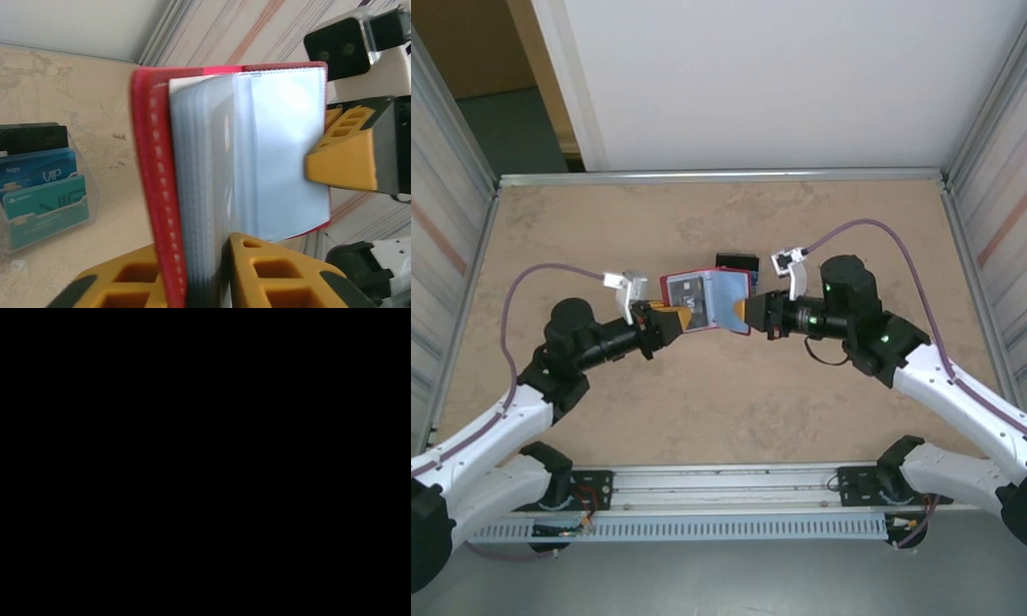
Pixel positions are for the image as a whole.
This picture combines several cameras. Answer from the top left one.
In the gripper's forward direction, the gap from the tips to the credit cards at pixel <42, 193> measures 0.151m.
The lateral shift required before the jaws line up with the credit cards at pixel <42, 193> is 0.176m to the left.
